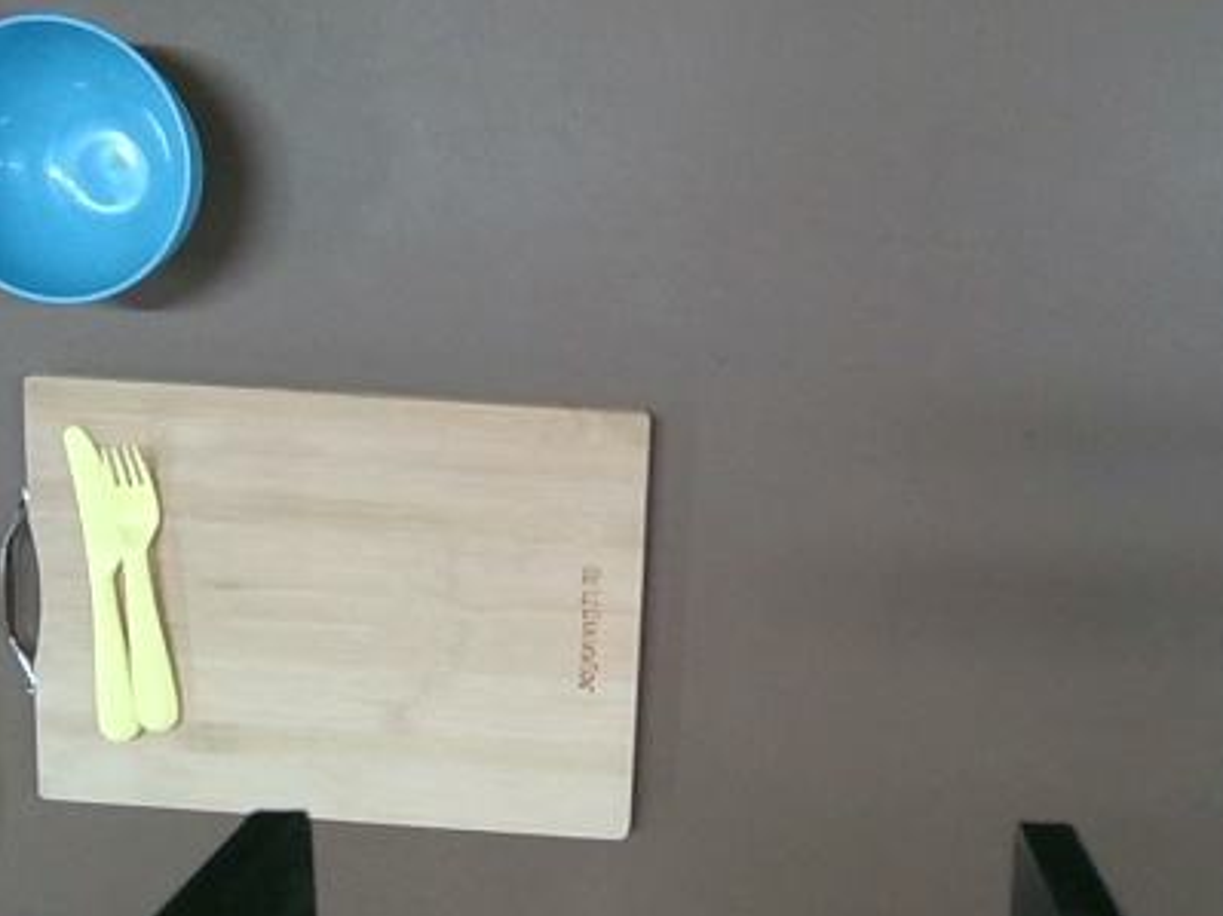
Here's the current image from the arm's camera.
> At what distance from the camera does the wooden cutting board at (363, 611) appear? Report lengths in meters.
The wooden cutting board at (363, 611) sits about 0.638 m away.
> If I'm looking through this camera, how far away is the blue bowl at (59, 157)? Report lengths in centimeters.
About 59.6 cm from the camera.
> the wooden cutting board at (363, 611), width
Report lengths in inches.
Best guess: 12.9 in.
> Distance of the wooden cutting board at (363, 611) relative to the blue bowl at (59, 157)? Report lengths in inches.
About 10.9 in, straight-line.
